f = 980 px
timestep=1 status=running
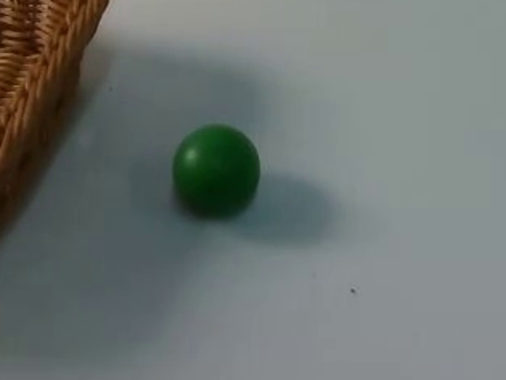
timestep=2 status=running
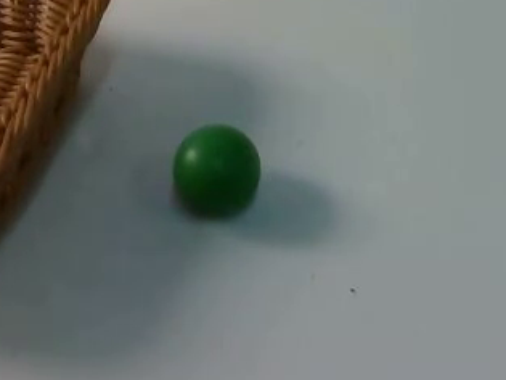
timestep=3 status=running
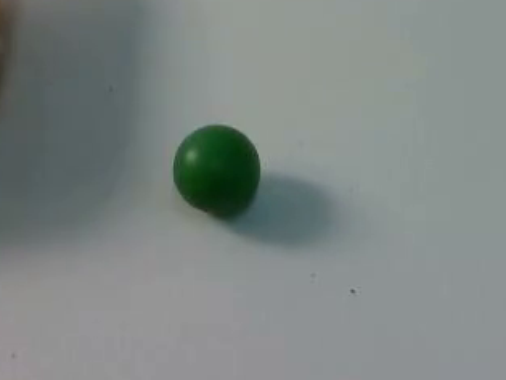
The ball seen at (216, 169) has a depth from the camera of 47.4 cm.
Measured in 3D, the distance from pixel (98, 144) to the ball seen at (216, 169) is 9.4 cm.
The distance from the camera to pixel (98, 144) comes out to 54.0 cm.
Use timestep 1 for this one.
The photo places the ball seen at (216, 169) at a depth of 47.4 cm.
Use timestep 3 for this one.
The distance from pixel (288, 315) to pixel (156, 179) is 11.1 cm.
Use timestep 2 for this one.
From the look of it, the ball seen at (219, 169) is 47.4 cm from the camera.
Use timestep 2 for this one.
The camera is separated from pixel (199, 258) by 48.5 cm.
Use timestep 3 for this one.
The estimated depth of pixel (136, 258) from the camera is 48.8 cm.
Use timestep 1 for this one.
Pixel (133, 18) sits 60.6 cm from the camera.
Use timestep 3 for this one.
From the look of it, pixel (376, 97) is 54.8 cm from the camera.
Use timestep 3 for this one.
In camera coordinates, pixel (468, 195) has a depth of 49.7 cm.
